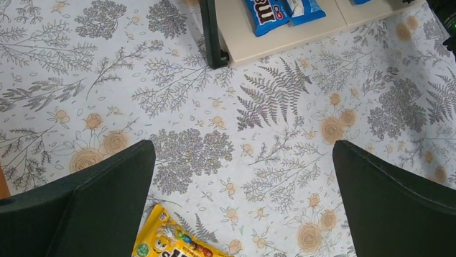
(1) How should the gripper move laterally to back off from the face-down blue candy bag at x=304, y=11: to the right or to the left?
Solution: left
(2) Hey, if I nudge the gripper 140 mm forward, are the fingertips going to end up short of the face-down blue candy bag at x=304, y=11?
Solution: yes
